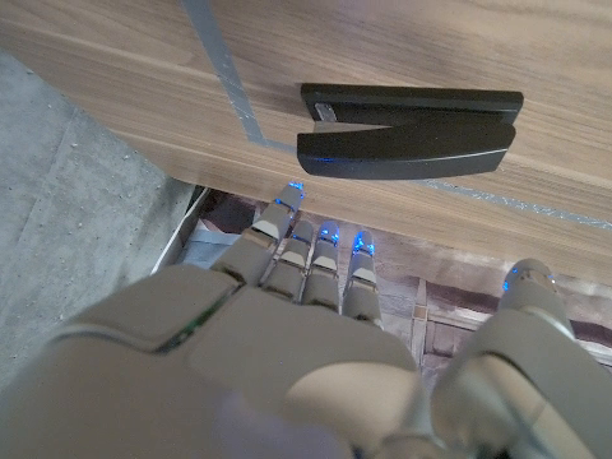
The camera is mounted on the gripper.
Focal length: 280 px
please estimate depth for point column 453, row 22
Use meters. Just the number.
0.140

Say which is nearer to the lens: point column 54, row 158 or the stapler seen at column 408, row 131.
stapler seen at column 408, row 131

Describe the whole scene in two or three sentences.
A grey robotic hand with blue lights on its fingertips reaches toward the edge of a brown wood-grain surface. A black stapler lies on the surface near strips of grey tape. A grey floor is visible to the left.

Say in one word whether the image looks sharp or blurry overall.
Blurry

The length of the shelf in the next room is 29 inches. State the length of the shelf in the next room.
29 inches

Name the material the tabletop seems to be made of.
Wood or wood-look laminate

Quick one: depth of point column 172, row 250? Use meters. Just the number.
0.549

